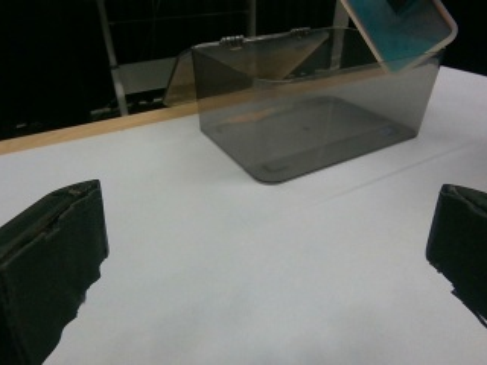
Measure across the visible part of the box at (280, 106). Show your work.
Physical span: about 25.7 cm
Endpoints: (200, 116), (431, 89)
Span in the image = sqrt((431 - 200)^2 + (116 - 89)^2) = 233 px
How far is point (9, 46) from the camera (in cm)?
146.3
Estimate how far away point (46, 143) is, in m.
0.436
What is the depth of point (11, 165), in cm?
35.9
